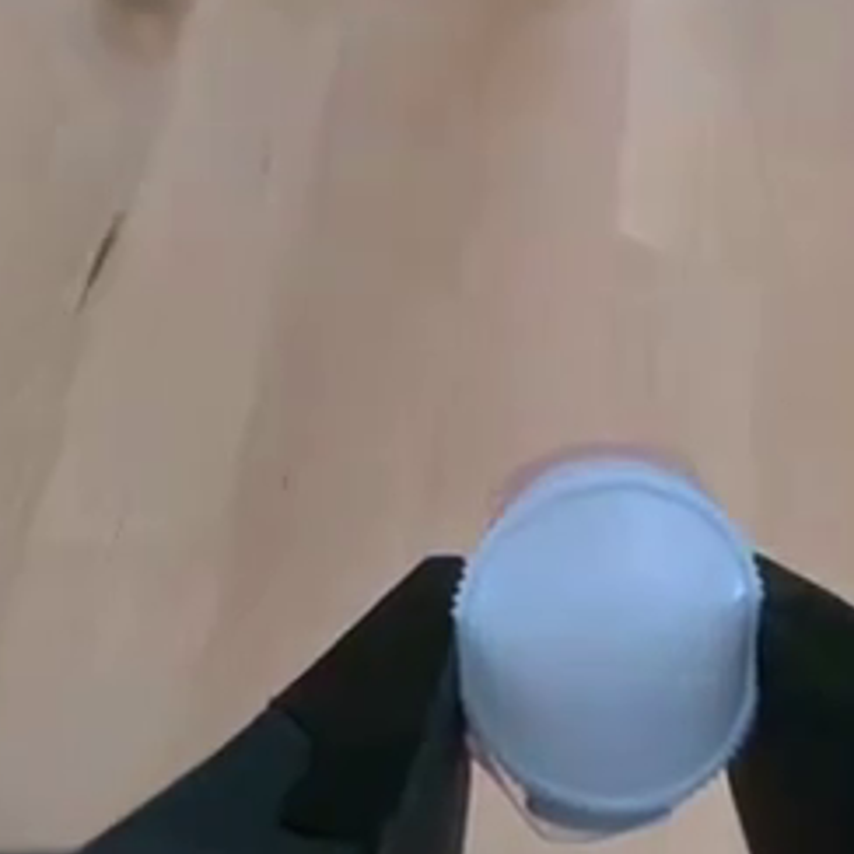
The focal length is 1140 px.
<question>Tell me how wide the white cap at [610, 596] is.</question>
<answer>The estimated width of the white cap at [610, 596] is 24 millimeters.</answer>
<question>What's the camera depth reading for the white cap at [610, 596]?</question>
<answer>In this image, the depth of the white cap at [610, 596] is roughly 90 millimeters.</answer>
